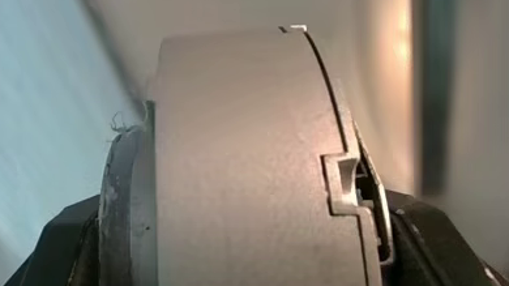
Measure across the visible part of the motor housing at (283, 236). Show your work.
Real size ≈ 4.2 cm
Edge pixels: (100, 238), (387, 236)
Apparent size = √((387 − 100)² + (238 − 236)²) = 287 px
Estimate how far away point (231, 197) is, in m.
0.069
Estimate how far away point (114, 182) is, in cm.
8.4
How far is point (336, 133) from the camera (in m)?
0.074
